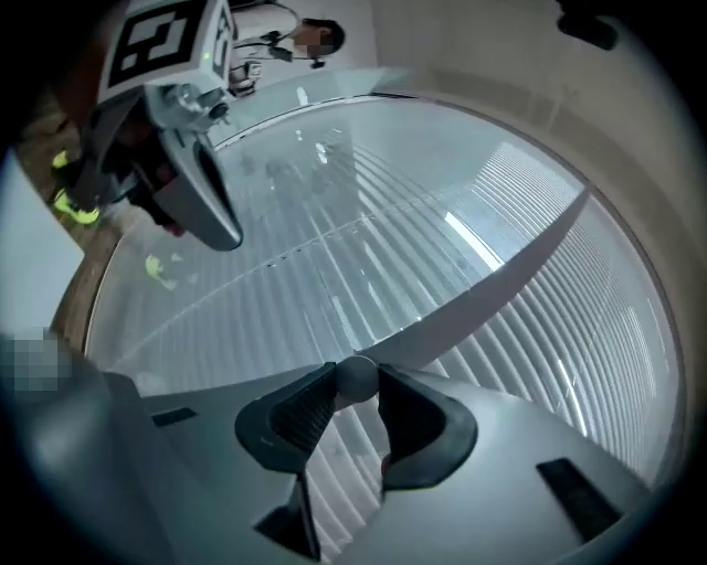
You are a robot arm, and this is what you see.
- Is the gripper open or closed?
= The gripper is mostly closed, with its fingertips meeting around a small round thing.
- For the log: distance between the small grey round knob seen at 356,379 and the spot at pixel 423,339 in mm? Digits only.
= 57
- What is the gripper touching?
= Its fingertips are on a small grey round knob-like thing.
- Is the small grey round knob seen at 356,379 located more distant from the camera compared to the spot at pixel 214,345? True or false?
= False.
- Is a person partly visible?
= Yes, near the top.
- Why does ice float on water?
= Ice floats because it is less dense than liquid water.
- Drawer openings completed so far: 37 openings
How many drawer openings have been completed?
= 37 drawer openings have been completed so far.
